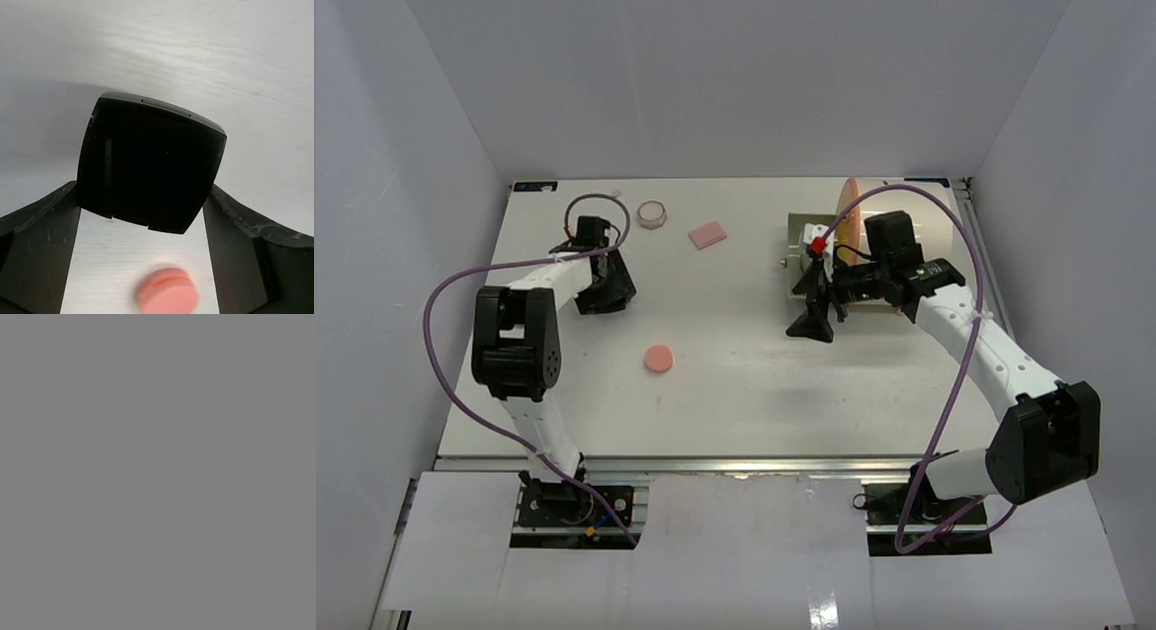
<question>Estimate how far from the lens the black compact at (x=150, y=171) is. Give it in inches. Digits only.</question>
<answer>5</answer>
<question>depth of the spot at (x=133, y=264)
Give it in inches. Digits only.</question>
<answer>9</answer>
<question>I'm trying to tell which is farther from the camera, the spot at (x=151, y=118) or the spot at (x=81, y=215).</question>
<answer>spot at (x=81, y=215)</answer>
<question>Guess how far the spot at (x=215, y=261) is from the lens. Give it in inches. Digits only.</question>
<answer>5</answer>
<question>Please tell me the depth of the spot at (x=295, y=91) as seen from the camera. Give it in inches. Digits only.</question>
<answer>8</answer>
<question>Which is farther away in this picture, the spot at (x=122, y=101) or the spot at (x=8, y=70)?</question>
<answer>spot at (x=8, y=70)</answer>
